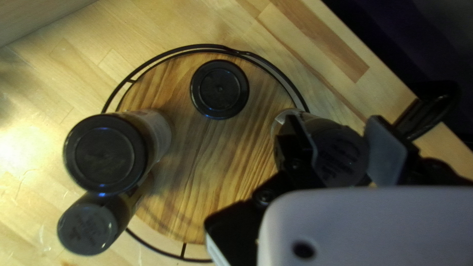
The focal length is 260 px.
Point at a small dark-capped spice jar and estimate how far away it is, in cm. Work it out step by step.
Position in the image: (117, 143)
Edges: (113, 112), (122, 192)
Apparent span = √((122 - 113)² + (192 - 112)²) = 81 px
Physical span ≈ 5.2 cm
Distance from the camera = focal length · physical span / apparent span = 260 · 5.2 / 81 = 16.7 cm
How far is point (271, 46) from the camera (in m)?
0.319
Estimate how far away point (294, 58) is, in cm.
32.3
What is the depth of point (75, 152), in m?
0.166
